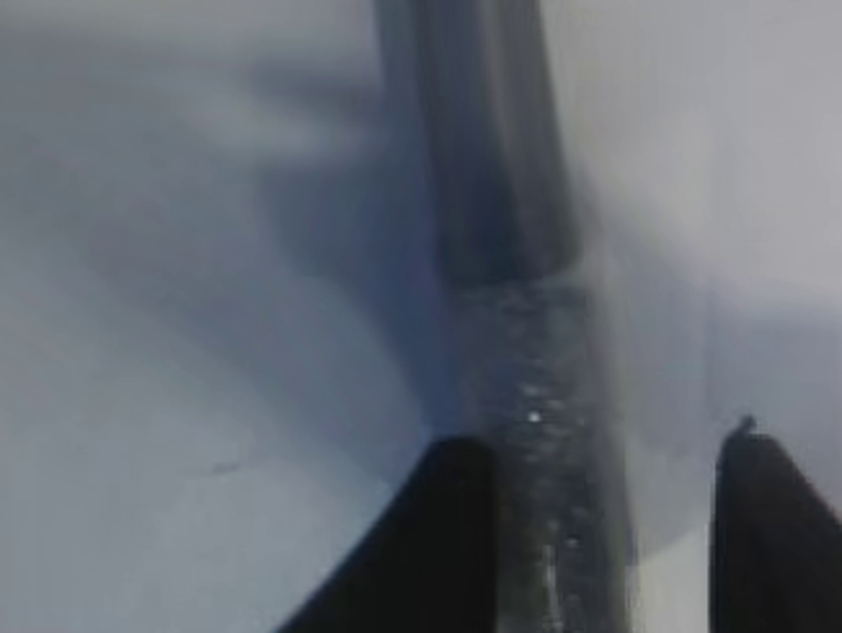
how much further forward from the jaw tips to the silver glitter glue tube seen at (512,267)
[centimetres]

0.9 cm

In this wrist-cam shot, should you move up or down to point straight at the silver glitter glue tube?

Up

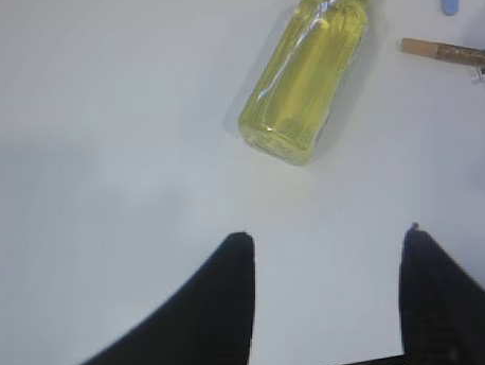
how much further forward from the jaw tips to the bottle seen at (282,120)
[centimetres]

26.0 cm

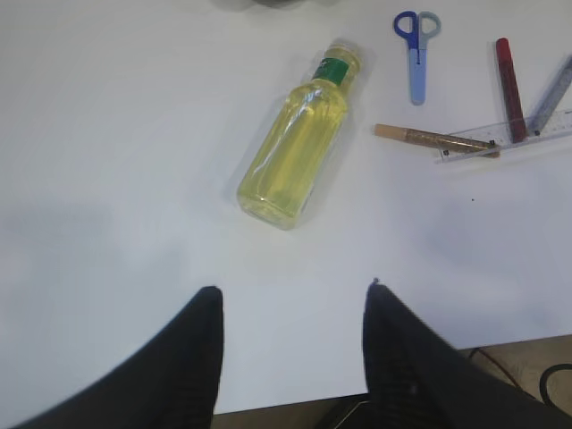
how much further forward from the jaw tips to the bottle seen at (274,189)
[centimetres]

26.3 cm

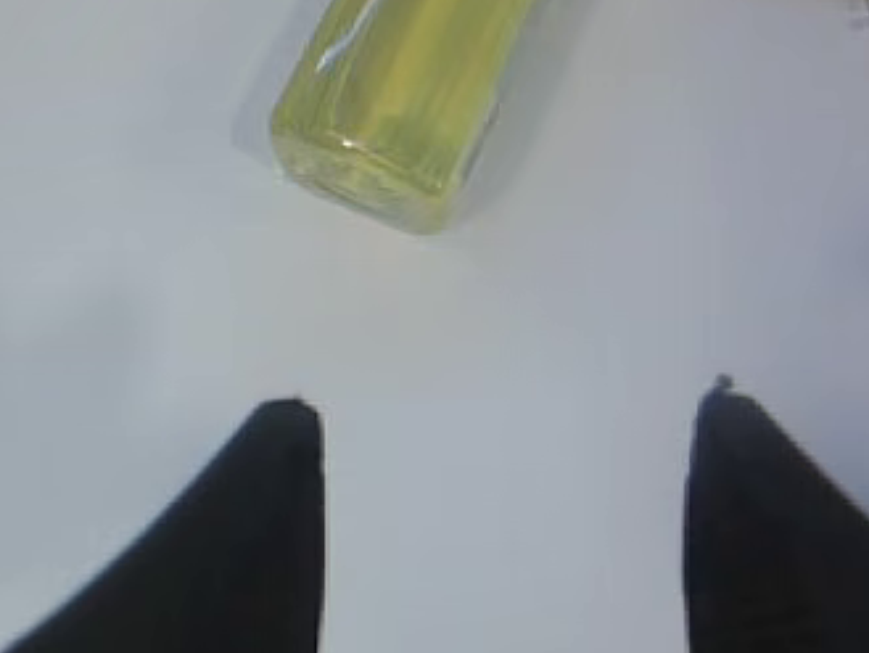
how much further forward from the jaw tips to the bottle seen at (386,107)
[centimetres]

26.3 cm

